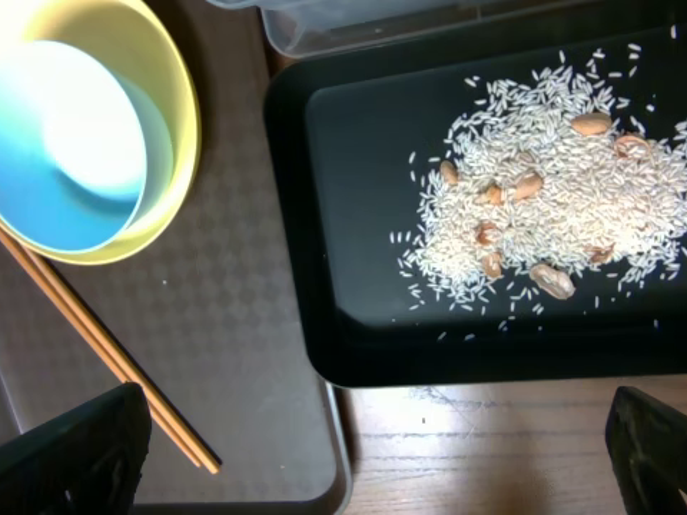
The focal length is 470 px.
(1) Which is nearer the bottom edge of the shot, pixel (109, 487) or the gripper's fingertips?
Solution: pixel (109, 487)
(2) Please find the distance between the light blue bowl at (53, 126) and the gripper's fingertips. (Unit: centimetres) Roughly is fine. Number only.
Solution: 33
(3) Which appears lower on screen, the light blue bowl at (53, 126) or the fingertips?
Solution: the fingertips
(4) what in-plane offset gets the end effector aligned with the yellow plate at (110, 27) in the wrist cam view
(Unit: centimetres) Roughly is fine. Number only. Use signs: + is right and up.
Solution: [-17, +8]
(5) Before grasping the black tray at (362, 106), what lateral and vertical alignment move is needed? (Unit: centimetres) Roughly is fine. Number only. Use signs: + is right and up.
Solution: [-1, +4]
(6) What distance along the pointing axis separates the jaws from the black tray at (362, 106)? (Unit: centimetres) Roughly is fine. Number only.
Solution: 22
